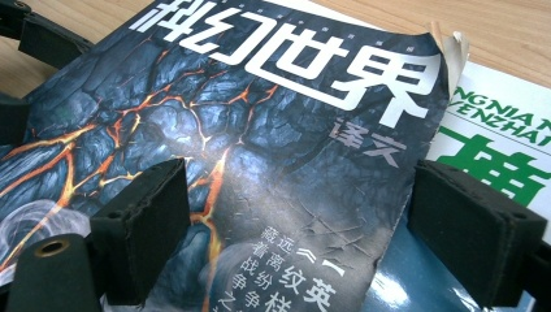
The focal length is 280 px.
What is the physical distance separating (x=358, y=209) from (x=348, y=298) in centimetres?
2.5

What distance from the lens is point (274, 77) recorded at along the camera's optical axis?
0.410 feet

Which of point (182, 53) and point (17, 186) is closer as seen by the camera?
point (17, 186)

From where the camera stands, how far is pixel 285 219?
3.44 inches

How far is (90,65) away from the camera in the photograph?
149 mm

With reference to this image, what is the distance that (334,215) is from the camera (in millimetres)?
86

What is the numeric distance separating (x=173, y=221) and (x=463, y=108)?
12.6cm

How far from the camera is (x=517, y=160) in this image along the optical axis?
107mm

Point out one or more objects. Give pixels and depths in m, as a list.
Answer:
- white-and-green booklet (507, 130): 0.114 m

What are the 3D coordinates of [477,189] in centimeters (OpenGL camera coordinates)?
(5.0, -0.8, -6.9)

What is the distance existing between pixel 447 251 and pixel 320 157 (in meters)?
0.045

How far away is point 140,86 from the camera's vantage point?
0.133 metres

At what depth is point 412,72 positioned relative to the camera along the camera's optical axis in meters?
0.113

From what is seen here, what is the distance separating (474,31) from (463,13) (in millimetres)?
18

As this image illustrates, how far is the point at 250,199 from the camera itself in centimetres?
9.3

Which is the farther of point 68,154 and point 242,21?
point 242,21

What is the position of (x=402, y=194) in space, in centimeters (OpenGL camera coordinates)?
(3.9, -1.2, -8.7)

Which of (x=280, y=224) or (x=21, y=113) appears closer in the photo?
(x=280, y=224)
